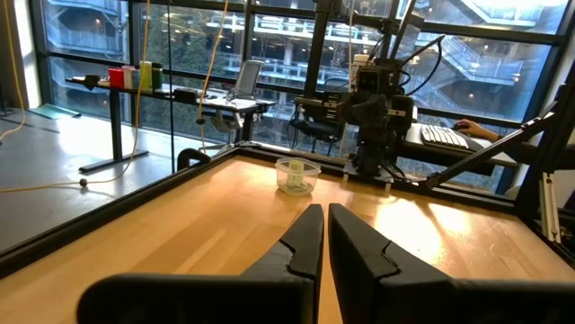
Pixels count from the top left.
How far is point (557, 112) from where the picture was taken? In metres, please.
0.64 meters
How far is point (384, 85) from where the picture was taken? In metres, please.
0.60 meters
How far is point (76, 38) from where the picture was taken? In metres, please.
3.76 meters
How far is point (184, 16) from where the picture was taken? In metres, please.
3.25 meters
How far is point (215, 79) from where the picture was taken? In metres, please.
3.51 meters
